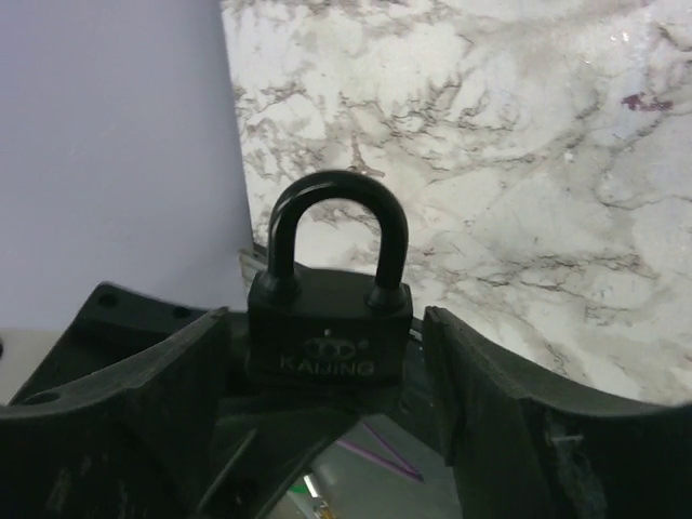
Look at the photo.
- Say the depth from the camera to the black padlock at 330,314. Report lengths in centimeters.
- 12.7 cm
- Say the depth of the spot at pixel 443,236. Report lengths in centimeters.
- 38.0 cm
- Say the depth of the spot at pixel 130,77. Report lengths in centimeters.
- 56.5 cm
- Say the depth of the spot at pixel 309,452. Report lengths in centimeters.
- 15.0 cm
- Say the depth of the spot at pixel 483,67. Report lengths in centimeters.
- 30.4 cm
